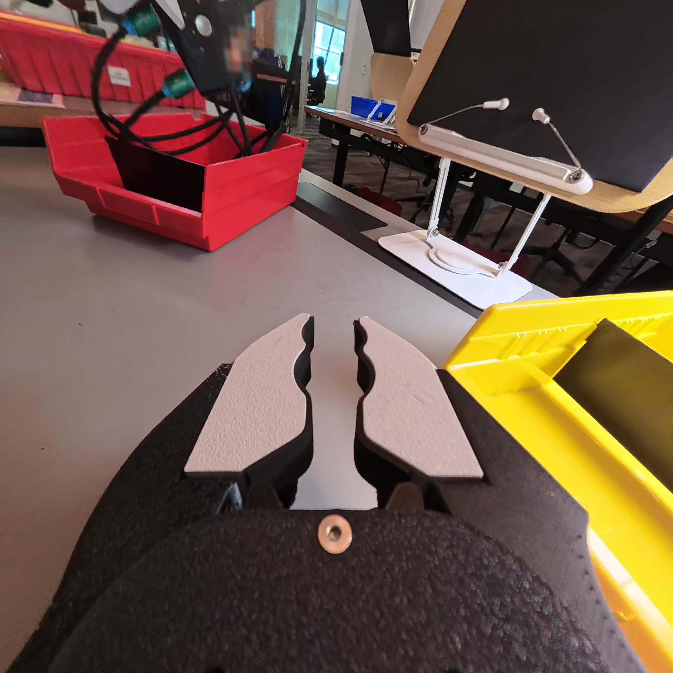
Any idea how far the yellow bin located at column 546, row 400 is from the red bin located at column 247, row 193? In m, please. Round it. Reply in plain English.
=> roughly 0.43m
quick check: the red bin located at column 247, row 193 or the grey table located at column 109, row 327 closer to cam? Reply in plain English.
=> The grey table, I think.
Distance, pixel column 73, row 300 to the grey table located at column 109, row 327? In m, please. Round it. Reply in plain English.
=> My estimate is 0.06m.
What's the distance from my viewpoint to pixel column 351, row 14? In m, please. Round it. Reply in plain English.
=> 3.88m.
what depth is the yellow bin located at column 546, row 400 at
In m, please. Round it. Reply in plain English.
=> 0.27m, roughly.
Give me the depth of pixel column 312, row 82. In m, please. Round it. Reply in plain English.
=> 4.87m, roughly.
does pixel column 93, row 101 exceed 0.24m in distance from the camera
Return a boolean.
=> true
